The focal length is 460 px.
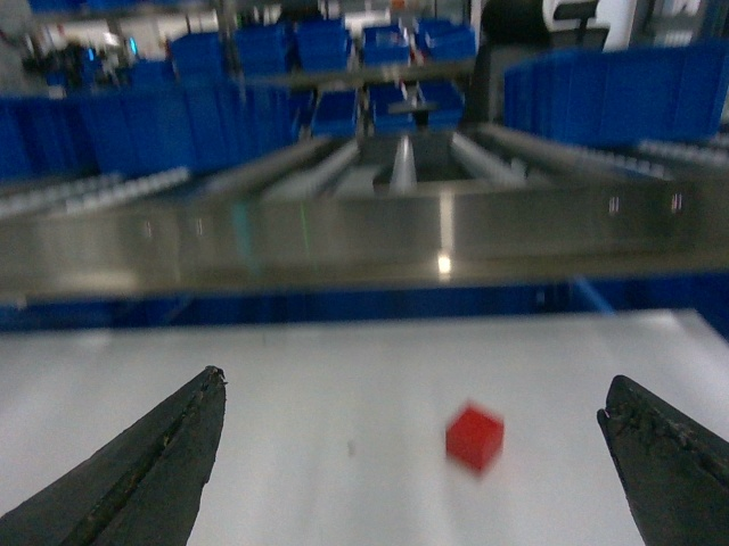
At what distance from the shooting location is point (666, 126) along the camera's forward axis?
0.802m

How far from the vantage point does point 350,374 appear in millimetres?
468

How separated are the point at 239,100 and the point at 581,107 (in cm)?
66.1

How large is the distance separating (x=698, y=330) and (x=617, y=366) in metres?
0.126

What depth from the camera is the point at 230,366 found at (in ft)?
1.624

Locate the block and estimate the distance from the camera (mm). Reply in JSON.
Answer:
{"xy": [475, 437], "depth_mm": 352}

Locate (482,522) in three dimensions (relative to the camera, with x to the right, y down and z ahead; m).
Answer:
(0.079, 0.173, 0.326)

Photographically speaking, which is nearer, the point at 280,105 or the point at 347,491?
the point at 347,491

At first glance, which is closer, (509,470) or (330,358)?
(509,470)

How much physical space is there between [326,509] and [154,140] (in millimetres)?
831

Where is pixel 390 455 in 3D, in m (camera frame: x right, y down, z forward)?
(0.015, 0.145, 0.380)

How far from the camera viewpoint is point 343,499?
0.351 meters

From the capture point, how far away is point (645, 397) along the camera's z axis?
0.088 m

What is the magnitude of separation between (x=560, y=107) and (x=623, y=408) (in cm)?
89.8

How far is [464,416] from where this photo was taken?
0.366m

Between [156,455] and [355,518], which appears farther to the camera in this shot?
[355,518]

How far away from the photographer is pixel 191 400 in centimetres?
8.6

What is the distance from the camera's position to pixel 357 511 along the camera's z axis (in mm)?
342
